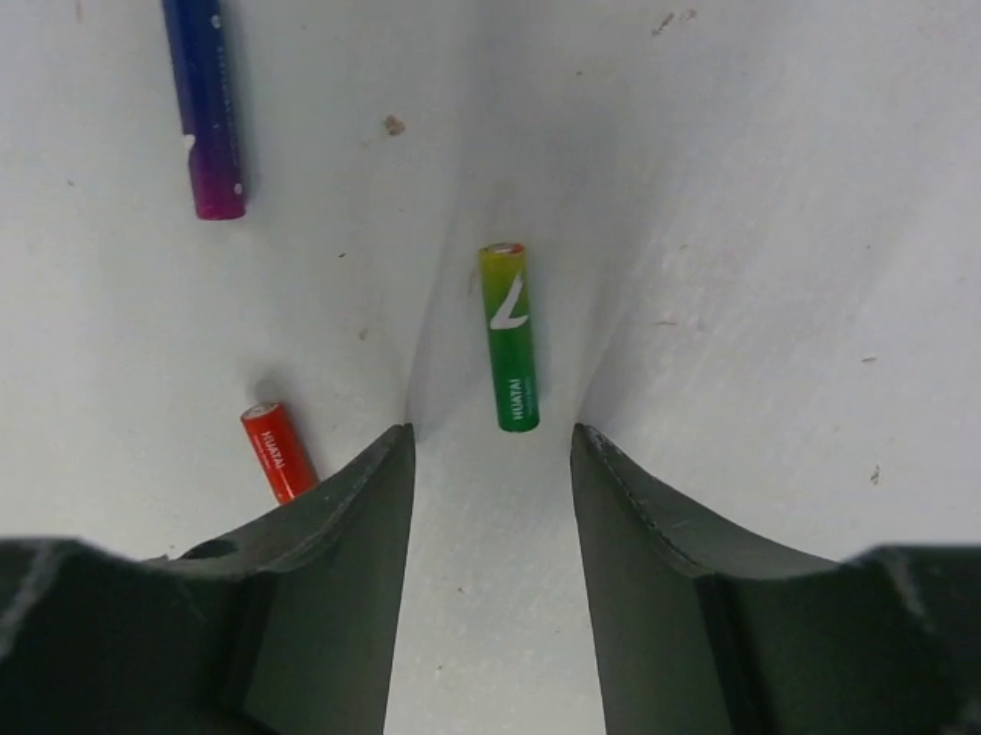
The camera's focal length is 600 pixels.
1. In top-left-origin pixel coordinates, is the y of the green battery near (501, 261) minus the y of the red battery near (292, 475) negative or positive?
negative
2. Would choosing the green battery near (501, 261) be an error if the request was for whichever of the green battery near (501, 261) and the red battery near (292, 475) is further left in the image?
yes
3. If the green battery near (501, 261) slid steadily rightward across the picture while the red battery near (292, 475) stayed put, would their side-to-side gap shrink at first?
no
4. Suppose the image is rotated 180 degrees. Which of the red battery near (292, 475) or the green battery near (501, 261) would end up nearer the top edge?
the red battery
